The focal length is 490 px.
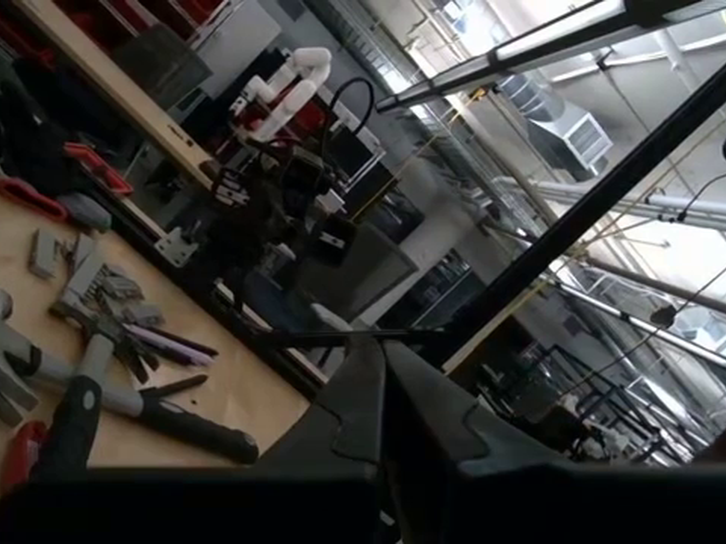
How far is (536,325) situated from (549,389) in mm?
609

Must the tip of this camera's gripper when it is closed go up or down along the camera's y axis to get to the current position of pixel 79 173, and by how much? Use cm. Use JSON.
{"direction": "up", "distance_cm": 15.5}

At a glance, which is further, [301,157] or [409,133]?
[409,133]

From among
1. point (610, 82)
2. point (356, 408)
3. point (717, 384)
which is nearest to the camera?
point (356, 408)

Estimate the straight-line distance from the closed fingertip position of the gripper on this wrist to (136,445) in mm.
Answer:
345

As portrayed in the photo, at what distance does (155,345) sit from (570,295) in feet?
15.136

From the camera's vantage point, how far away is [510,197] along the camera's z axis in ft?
15.252

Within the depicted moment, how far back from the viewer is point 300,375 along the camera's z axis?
790 millimetres

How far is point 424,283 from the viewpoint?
4.749 metres

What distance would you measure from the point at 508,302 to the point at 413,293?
392.8cm

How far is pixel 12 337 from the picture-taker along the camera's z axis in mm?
323

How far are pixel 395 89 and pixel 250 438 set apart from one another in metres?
4.345

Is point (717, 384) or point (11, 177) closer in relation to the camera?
point (11, 177)

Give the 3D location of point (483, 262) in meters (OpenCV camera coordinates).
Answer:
(1.141, -0.093, 4.772)

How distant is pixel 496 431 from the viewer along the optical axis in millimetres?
66

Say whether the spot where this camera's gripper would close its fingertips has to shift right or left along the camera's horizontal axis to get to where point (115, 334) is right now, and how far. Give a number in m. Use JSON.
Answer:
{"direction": "left", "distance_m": 0.233}

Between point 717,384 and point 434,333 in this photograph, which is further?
point 717,384

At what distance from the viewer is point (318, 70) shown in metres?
2.815

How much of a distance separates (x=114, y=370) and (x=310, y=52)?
2.753 meters

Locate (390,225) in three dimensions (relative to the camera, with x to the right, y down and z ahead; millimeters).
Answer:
(260, -444, 4761)

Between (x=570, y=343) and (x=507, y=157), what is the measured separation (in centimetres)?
178.4

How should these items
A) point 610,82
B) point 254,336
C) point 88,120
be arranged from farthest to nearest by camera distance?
point 610,82 → point 88,120 → point 254,336

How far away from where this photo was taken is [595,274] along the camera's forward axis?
182.74 inches

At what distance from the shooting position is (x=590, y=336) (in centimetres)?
457.1

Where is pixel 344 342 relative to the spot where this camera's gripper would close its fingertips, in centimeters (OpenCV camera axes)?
(-3.5, 9.5, 69.0)

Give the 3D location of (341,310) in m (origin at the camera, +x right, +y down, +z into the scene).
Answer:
(-0.109, 0.185, 2.345)

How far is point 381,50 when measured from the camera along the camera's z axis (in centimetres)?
434.8
